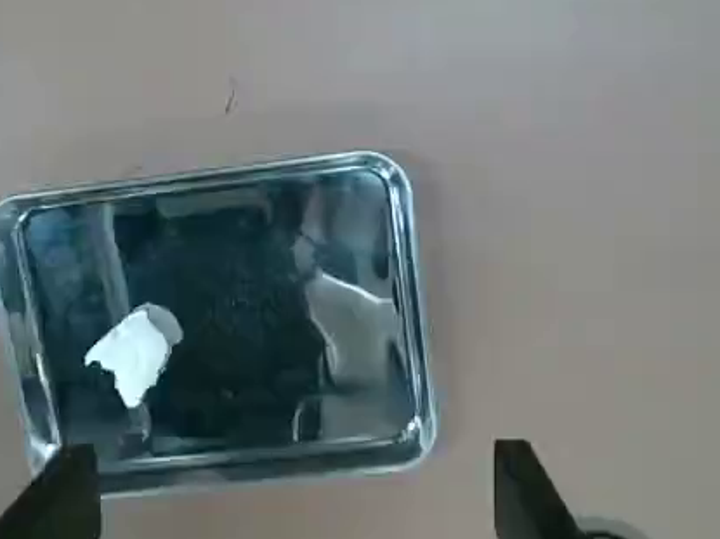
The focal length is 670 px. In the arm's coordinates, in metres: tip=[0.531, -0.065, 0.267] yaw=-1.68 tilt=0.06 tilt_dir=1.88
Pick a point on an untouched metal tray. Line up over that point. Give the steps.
Untouched metal tray: pixel (280, 264)
Where the gripper would land: (348, 241)
Offset right in the picture ~ -0.043 m
Offset up in the picture ~ -0.015 m
Picture right, in the arm's axes = (cos(yaw), sin(yaw)) = (cos(-1.68), sin(-1.68)) = (-0.109, -0.994)
Picture up, in the arm's axes = (-sin(yaw), cos(yaw)) = (0.994, -0.109)
Move = offset right * picture right + offset up * picture up = -0.043 * (-0.109, -0.994) + (-0.015) * (0.994, -0.109) = (-0.010, 0.044) m
Goal = tip + move = (0.531, -0.065) + (-0.010, 0.044) = (0.521, -0.021) m
Length of the move = sqrt((-0.010)**2 + 0.044**2) = 0.045 m
Lined up already (within 0.02 m)? 0.045 >= 0.02, so no
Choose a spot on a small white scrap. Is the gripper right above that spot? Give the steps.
Small white scrap: pixel (134, 350)
Where the gripper would land: (348, 241)
Offset right in the picture ~ -0.137 m
Offset up in the picture ~ -0.070 m
Picture right, in the arm's axes = (cos(yaw), sin(yaw)) = (cos(-1.68), sin(-1.68)) = (-0.109, -0.994)
Picture up, in the arm's axes = (-sin(yaw), cos(yaw)) = (0.994, -0.109)
Move = offset right * picture right + offset up * picture up = -0.137 * (-0.109, -0.994) + (-0.070) * (0.994, -0.109) = (-0.055, 0.144) m
Goal = tip + move = (0.531, -0.065) + (-0.055, 0.144) = (0.476, 0.079) m
Length of the move = sqrt((-0.055)**2 + 0.144**2) = 0.154 m
Lined up (within 0.02 m)? 0.154 >= 0.02, so no
